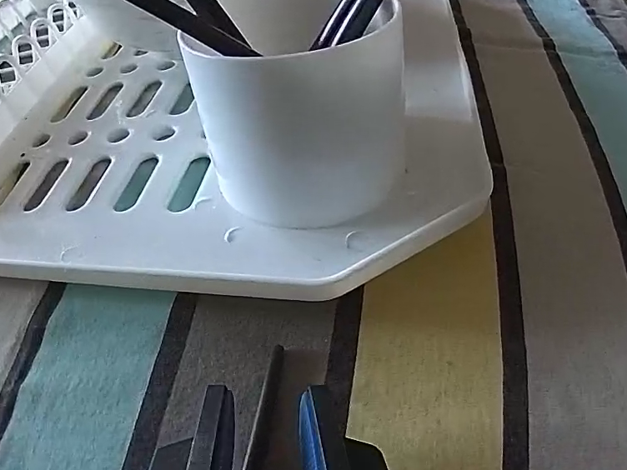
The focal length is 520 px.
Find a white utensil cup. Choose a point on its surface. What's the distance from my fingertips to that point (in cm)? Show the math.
Where the fingertips would meet: pixel (266, 415), depth ≈ 12.9 cm
White utensil cup: pixel (305, 130), depth ≈ 13.4 cm
Forward = object depth - fingertip depth = 13.4 - 12.9 = 0.5 cm
Right of the fingertips ≈ 1.1 cm
Down from the fingertips ≈ -7.5 cm
Total distance = √(forward² + right² + down²) = √(0.5² + 1.1² + (-7.5)²) = 7.6 cm
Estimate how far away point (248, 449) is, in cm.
13.4
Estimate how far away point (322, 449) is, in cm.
9.2
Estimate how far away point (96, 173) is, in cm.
20.8
